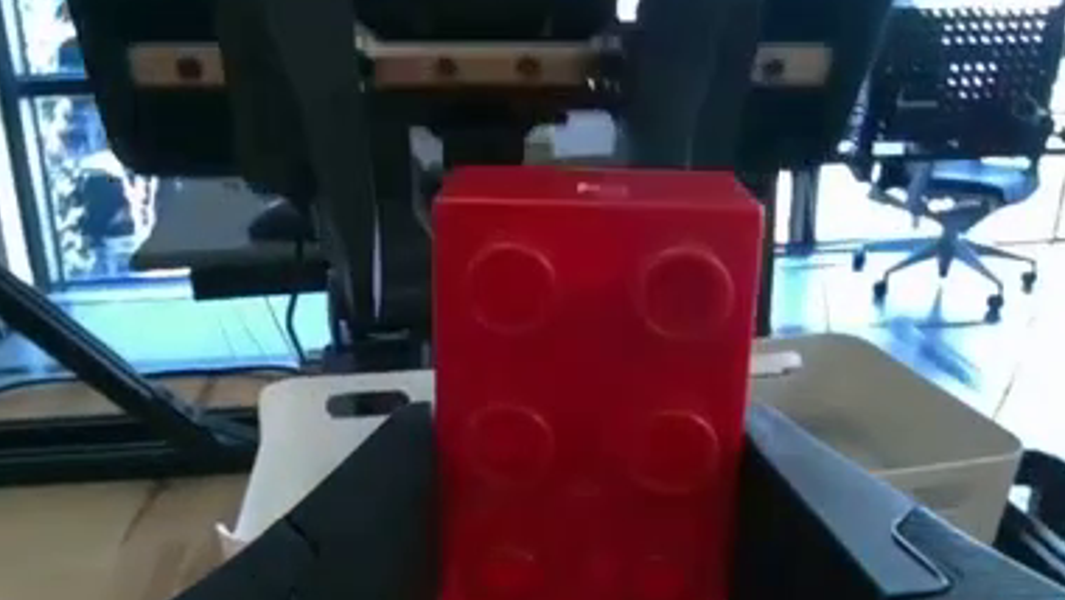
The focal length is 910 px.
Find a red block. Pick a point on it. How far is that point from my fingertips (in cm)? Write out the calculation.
Where the fingertips would meet: pixel (568, 441), depth: about 10.9 cm
Red block: pixel (592, 259), depth: about 8.7 cm
Forward = object depth - fingertip depth = 8.7 - 10.9 = -2.2 cm
Right of the fingertips: about 0.0 cm
Down from the fingertips: about -2.1 cm
Distance = sqrt(forward^2 + right^2 + down^2) = sqrt((-2.2)^2 + 0.0^2 + (-2.1)^2) = 3.0 cm
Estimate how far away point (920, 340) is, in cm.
314.6
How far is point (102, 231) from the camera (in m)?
3.49
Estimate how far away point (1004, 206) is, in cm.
353.9
